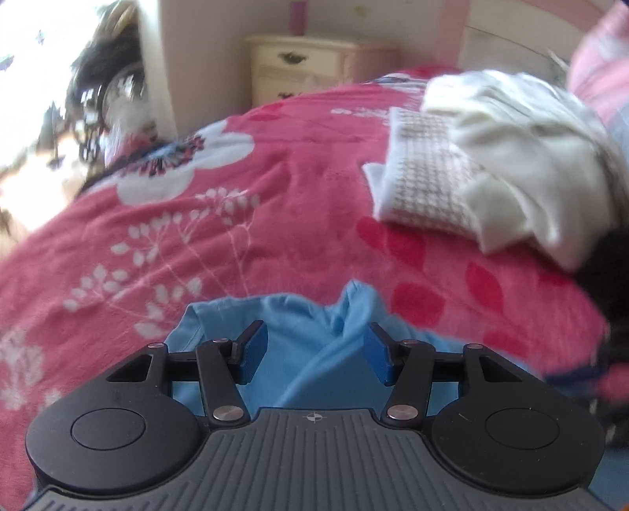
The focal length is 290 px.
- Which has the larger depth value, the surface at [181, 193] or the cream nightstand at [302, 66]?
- The cream nightstand at [302, 66]
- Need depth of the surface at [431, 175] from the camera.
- Approximately 0.29 m
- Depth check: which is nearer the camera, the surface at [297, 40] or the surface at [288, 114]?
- The surface at [288, 114]
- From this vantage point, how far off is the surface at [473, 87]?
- Approximately 0.31 m
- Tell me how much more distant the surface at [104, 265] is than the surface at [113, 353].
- Approximately 0.05 m
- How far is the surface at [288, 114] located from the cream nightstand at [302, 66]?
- Approximately 0.71 m
